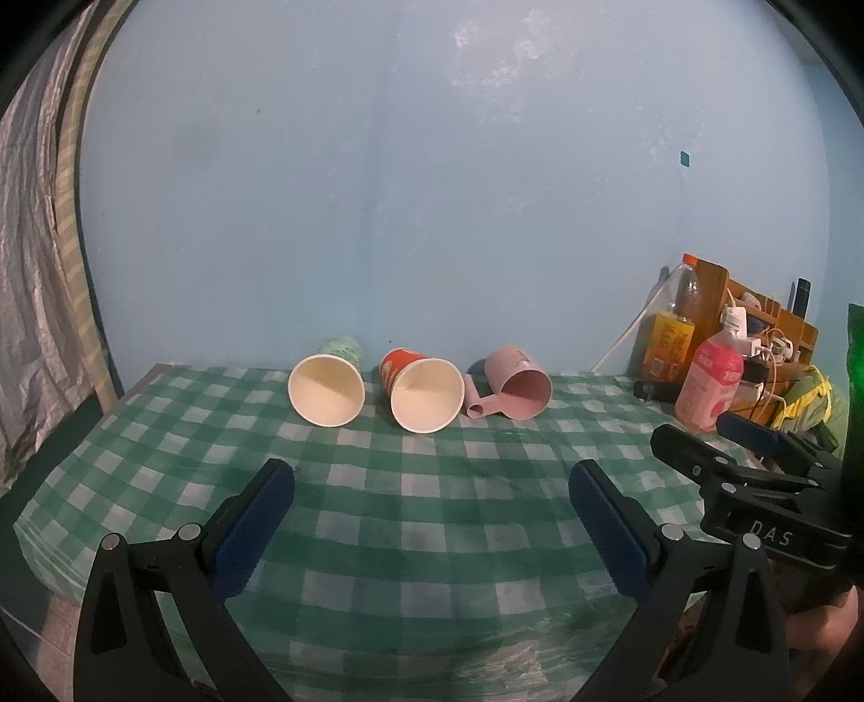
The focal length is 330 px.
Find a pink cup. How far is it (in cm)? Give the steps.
Pixel: (532, 393)
Edges: (508, 345), (508, 417)
Size in pixels = 417 - 345 = 72 px
True size ≈ 10.2 cm
Distance = focal length * true size / size in pixels = 330 * 10.2 / 72 = 46.7 cm
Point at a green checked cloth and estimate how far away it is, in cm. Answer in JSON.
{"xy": [436, 566], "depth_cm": 22.0}
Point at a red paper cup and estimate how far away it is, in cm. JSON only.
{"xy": [424, 388], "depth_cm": 40.9}
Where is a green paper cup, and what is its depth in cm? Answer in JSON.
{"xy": [325, 386], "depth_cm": 38.8}
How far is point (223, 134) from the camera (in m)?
0.320
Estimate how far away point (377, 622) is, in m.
0.170
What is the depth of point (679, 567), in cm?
4.6
